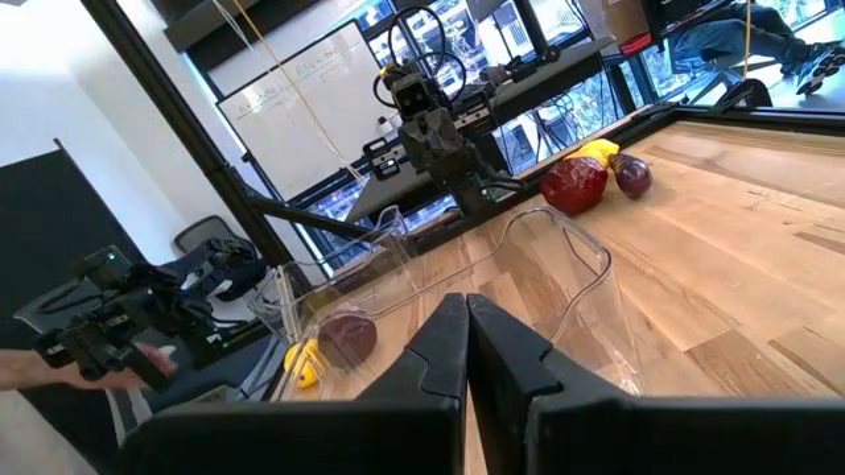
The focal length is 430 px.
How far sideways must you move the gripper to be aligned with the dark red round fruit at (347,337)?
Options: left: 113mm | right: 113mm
left: 113mm
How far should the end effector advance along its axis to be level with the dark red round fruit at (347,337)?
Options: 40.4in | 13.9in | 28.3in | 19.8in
13.9in
